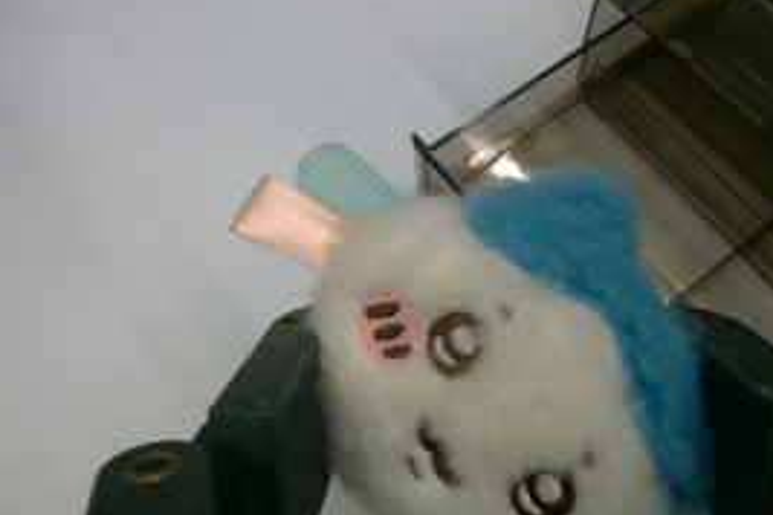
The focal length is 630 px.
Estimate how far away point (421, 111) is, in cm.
21.5
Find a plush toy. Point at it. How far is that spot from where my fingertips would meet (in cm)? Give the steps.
Where the fingertips would meet: at (497, 348), depth ≈ 11.2 cm
Plush toy: at (510, 389), depth ≈ 6.3 cm
Ahead = object depth - fingertip depth = 6.3 - 11.2 = -4.9 cm
Right of the fingertips ≈ -0.2 cm
Down from the fingertips ≈ 0.1 cm
Straight-line distance = sqrt(ahead^2 + right^2 + down^2) = sqrt((-4.9)^2 + (-0.2)^2 + 0.1^2) = 4.9 cm
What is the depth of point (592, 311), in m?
0.066
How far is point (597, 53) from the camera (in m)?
0.193
